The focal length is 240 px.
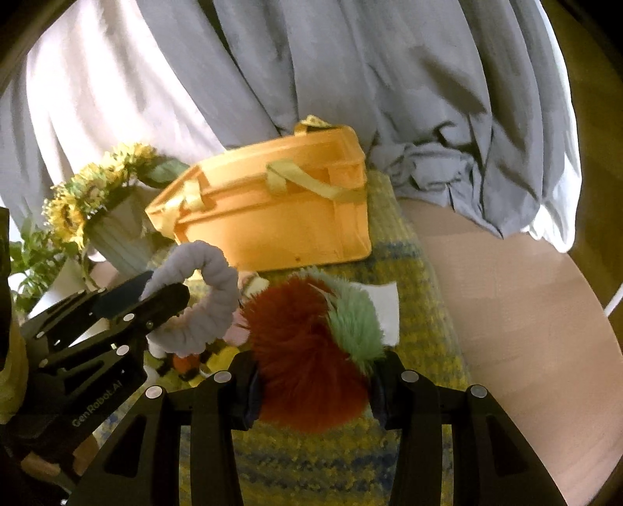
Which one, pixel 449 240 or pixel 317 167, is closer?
pixel 317 167

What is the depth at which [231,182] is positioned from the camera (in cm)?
24.2

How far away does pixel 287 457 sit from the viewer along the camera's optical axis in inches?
6.28

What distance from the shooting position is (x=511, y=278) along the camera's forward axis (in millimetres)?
250

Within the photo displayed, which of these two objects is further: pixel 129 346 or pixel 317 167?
pixel 317 167

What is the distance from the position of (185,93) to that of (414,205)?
1.746ft

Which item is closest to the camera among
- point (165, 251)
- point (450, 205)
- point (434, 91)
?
point (434, 91)

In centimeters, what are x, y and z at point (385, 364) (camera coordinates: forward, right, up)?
(8.6, 2.7, -3.8)

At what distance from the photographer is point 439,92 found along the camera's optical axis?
0.282 meters

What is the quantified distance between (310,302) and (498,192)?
389mm

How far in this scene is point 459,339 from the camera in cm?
21.3

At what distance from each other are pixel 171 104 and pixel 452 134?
0.564 m

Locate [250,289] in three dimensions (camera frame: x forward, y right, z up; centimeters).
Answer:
(28.4, -7.8, -2.6)

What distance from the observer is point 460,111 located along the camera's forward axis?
291 mm

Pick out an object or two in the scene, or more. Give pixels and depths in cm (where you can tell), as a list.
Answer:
- pinkish floor [526,311]
- orange basket [273,218]: 28.3 cm

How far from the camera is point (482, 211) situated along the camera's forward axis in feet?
1.124

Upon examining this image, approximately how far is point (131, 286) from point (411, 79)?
17.87 inches

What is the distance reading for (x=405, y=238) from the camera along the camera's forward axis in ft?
1.111
